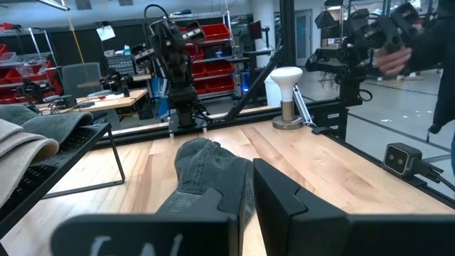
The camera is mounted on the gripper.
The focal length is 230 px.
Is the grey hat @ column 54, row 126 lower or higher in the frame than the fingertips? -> higher
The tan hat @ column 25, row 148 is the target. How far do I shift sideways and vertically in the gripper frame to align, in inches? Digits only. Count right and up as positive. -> -7.8, -1.3
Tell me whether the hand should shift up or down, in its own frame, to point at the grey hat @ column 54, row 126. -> down
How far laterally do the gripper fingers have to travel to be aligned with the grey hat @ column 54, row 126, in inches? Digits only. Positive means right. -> -10.9
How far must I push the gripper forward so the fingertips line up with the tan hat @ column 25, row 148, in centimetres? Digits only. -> 9.6
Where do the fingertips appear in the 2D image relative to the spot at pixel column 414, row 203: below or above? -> above
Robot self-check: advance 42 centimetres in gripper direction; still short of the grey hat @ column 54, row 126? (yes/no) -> no
